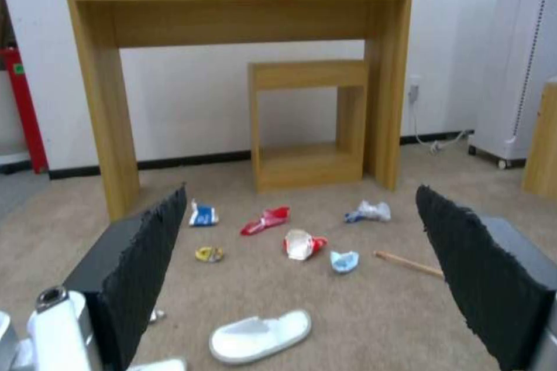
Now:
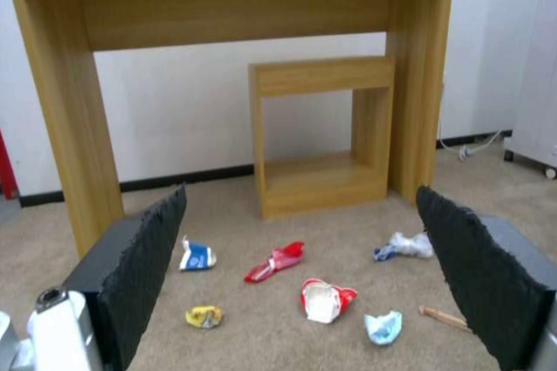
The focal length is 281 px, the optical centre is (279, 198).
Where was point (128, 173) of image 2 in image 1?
[144, 154]
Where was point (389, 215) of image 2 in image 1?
[362, 192]
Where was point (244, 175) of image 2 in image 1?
[243, 160]
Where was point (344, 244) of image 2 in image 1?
[322, 211]
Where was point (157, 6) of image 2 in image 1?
[173, 12]
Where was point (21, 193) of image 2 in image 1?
[50, 168]
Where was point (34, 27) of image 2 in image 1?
[84, 29]
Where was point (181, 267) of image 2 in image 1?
[190, 223]
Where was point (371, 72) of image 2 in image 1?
[349, 73]
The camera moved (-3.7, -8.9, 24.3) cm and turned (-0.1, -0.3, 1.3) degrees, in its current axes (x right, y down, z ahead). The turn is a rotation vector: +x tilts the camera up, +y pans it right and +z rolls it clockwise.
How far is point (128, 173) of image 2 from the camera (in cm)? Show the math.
Match in image 1: (144, 154)
Lens distortion: small, but non-square pixels can throw off triangulation
Depth by eye ~ 154.7 cm
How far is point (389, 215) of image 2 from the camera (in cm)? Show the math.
Match in image 1: (362, 192)
Lens distortion: small
With the camera's turn undone = (362, 192) rotated by (0.1, 0.3, -1.3) degrees = (363, 190)
Parallax in x = 363 - 389 = -26 px
Pixels from centre = 363 - 279 = 84 px
Depth = (focal length * move right - pixels from centre * move ahead) / parallax = (281 * (-3.7) - 84 * 24.3) / (-26) = (-1039.7 - 2041.2) / (-26) = -3080.9 / (-26) = 118.5 cm
